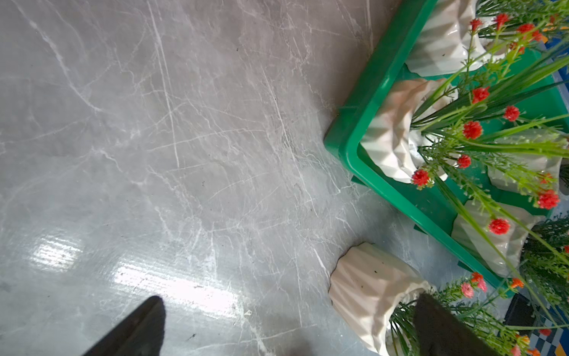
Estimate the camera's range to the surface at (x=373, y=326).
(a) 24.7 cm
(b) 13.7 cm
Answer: (a) 24.7 cm
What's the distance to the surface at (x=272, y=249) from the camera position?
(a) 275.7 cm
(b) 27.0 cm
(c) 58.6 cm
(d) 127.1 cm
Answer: (b) 27.0 cm
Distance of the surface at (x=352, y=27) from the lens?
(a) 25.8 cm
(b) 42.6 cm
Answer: (a) 25.8 cm
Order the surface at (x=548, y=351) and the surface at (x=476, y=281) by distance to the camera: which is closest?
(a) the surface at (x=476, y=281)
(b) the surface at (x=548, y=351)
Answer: (a) the surface at (x=476, y=281)
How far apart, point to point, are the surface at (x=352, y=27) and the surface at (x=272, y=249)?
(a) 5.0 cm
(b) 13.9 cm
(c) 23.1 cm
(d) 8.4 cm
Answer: (c) 23.1 cm
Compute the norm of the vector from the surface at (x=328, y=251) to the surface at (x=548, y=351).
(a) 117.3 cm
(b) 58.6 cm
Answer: (b) 58.6 cm
